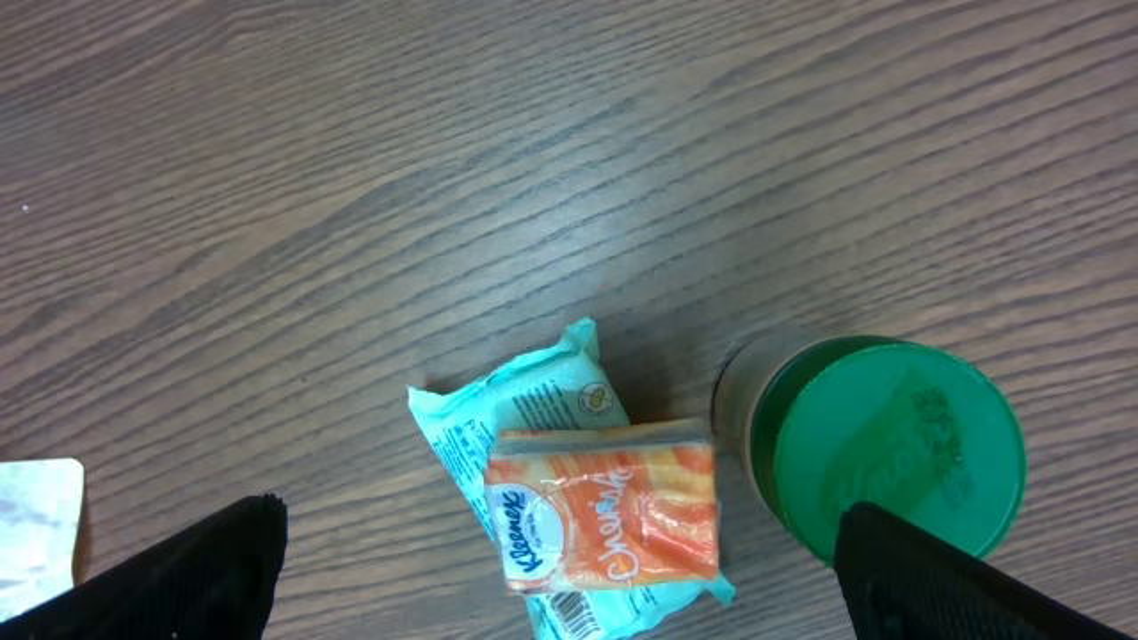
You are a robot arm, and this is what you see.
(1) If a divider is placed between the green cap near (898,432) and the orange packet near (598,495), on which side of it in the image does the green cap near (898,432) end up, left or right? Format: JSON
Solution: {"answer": "right"}
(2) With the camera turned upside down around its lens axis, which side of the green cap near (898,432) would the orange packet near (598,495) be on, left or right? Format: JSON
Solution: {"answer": "right"}
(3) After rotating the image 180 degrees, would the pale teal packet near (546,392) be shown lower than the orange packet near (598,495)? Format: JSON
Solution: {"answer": "yes"}
